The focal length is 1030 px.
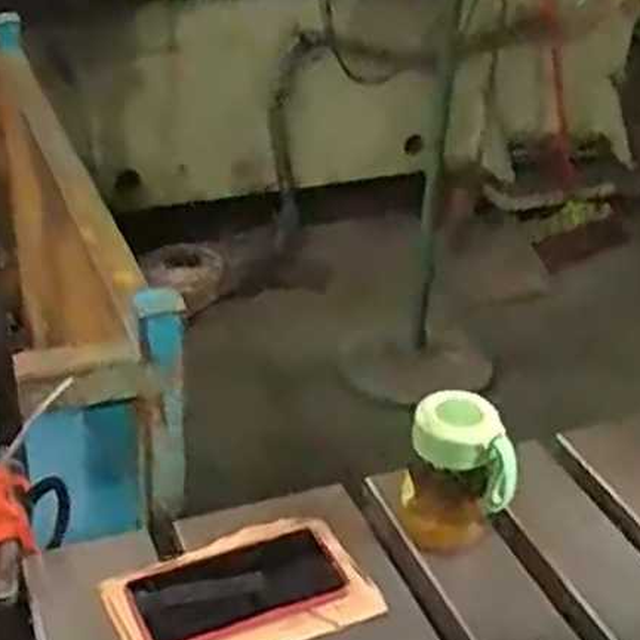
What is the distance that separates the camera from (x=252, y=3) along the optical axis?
2.754 m

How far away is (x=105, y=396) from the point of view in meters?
1.110

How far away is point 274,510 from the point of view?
921 mm

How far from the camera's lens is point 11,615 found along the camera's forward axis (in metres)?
0.813

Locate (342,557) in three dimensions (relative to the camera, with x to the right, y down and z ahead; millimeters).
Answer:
(19, 199, 865)

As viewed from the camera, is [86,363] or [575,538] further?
[86,363]

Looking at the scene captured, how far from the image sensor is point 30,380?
1.054 m

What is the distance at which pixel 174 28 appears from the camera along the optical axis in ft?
9.156

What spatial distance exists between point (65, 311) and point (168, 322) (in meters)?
0.322

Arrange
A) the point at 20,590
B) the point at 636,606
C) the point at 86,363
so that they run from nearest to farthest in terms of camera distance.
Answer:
the point at 20,590
the point at 636,606
the point at 86,363

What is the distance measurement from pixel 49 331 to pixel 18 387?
12.18 inches

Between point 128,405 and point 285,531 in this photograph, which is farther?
point 128,405

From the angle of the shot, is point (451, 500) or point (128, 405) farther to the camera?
point (128, 405)

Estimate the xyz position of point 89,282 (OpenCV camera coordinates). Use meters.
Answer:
(-0.298, -0.049, 1.319)

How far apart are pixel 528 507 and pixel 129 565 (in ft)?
1.238

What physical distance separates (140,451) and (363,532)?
38.4 centimetres

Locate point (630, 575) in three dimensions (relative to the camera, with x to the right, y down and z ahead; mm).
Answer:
(278, 230, 948)

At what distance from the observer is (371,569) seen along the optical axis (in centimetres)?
87.1

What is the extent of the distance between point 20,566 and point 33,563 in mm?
11

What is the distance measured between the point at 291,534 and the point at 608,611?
0.306 m

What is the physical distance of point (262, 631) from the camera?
2.561ft

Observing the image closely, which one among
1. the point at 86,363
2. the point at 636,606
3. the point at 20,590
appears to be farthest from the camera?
the point at 86,363

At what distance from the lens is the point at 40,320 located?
1333 mm
